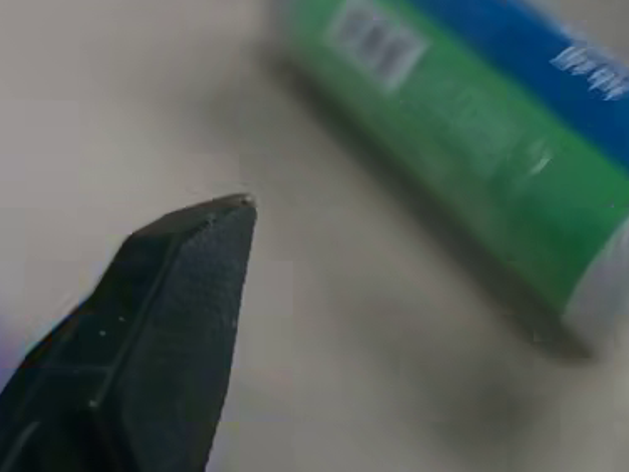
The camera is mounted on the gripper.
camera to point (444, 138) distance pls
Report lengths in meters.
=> 0.157
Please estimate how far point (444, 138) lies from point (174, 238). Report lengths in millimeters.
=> 94
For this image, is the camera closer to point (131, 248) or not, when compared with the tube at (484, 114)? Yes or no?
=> Yes.
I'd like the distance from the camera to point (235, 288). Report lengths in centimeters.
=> 9.6
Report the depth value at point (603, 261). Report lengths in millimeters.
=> 130
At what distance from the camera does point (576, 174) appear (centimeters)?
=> 13.3
